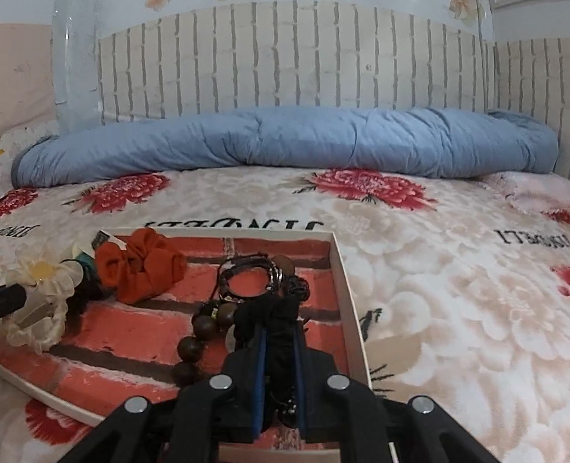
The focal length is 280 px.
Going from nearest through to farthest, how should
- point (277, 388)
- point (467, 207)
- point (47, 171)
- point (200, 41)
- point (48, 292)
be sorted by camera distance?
point (277, 388) → point (48, 292) → point (467, 207) → point (47, 171) → point (200, 41)

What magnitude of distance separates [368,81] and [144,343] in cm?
114.4

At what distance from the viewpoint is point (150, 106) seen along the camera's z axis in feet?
3.359

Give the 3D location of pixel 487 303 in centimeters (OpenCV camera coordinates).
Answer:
(21.5, 7.0, 22.8)

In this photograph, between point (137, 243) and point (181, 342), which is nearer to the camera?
point (181, 342)

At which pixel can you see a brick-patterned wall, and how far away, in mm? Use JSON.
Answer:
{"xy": [299, 56], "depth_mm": 942}

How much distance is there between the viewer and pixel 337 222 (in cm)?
40.3

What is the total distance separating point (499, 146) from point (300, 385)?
84.7 cm

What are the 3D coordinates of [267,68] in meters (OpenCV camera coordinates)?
(-0.065, -0.652, 0.968)

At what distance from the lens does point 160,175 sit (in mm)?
671

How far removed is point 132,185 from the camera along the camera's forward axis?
23.67 inches

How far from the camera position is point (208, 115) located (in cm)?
74.9

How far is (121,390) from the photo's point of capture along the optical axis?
15.0 cm

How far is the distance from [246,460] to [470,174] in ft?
2.721

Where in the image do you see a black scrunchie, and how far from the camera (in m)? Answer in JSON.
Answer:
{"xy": [272, 317], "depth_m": 0.114}

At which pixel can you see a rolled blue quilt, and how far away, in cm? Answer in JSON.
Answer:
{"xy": [277, 146], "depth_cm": 67.7}

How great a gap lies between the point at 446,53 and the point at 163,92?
1.233m

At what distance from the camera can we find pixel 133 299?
0.760 feet

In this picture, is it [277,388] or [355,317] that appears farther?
[355,317]

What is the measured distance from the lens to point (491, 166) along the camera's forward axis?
613mm
